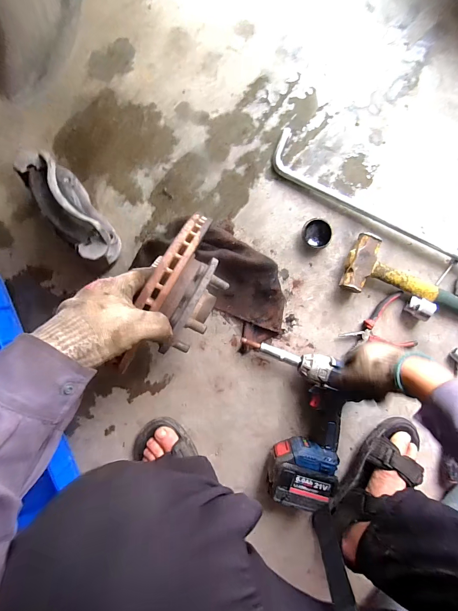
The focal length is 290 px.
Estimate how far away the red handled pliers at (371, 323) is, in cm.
55.7
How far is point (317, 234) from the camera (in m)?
0.536
